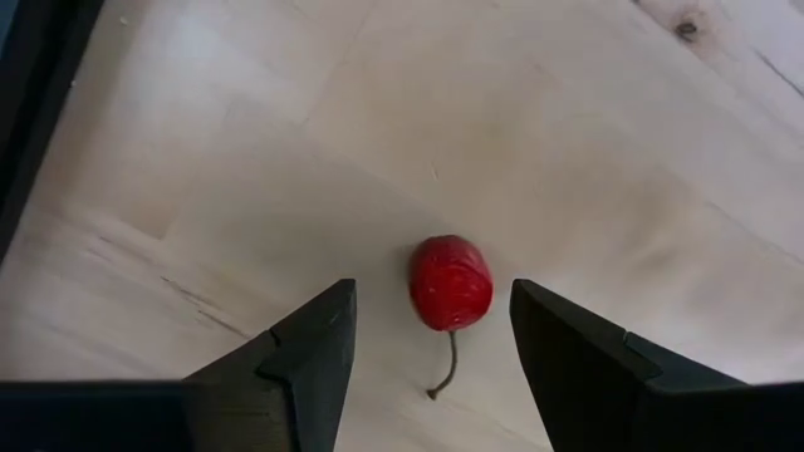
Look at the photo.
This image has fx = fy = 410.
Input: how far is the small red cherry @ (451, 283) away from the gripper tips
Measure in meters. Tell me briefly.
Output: Measured at the fingertips, my distance to the small red cherry @ (451, 283) is 0.012 m.
